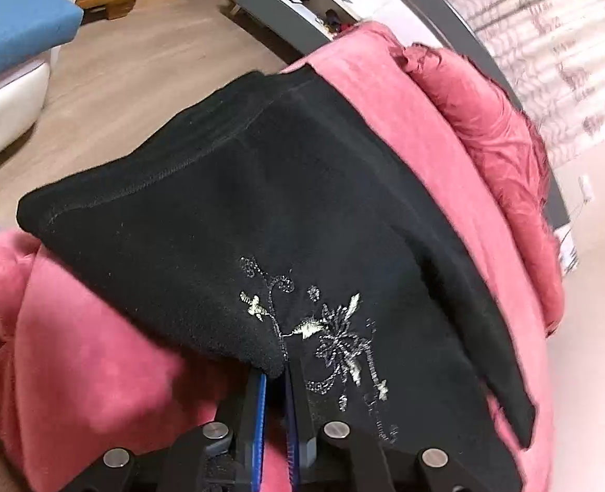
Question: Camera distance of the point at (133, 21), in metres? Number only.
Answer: 0.877

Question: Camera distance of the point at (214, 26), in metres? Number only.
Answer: 1.217

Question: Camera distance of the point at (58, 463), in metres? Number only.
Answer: 0.069

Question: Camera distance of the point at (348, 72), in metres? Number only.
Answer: 0.513

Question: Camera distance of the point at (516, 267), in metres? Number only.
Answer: 0.997

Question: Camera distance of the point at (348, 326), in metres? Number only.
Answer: 0.201

